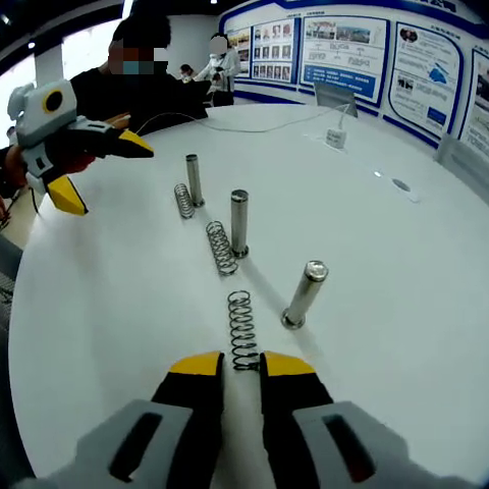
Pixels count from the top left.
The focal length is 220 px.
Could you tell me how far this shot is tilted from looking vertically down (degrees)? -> Approximately 44 deg
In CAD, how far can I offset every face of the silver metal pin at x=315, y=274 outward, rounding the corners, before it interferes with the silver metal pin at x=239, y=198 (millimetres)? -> Approximately 59 mm
